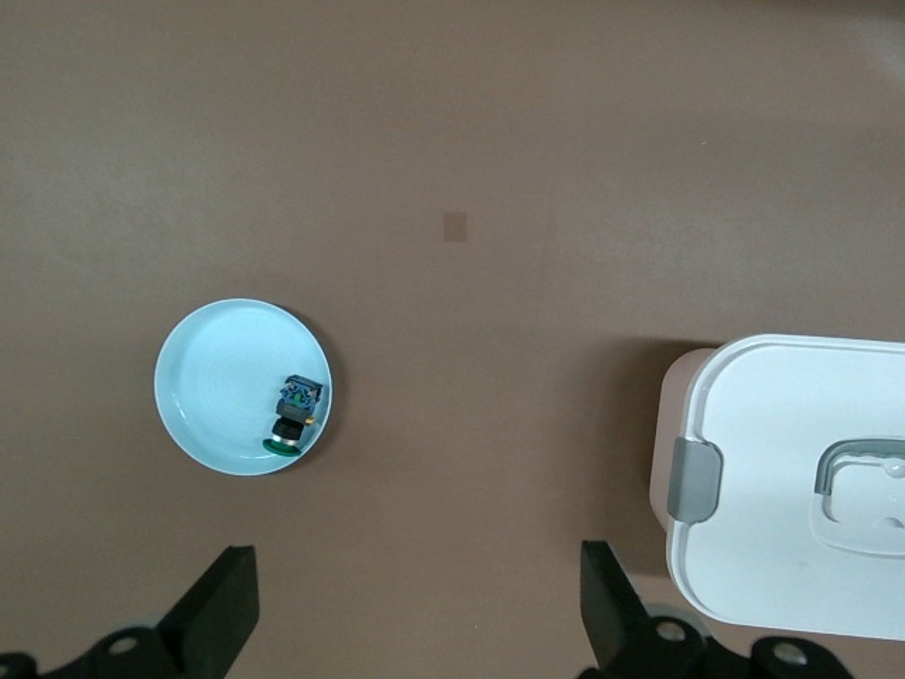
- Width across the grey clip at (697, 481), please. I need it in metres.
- 0.038 m
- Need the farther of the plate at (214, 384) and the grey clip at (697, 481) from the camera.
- the plate
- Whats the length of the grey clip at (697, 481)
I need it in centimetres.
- 6.7 cm
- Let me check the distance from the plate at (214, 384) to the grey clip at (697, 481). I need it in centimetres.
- 47.8 cm
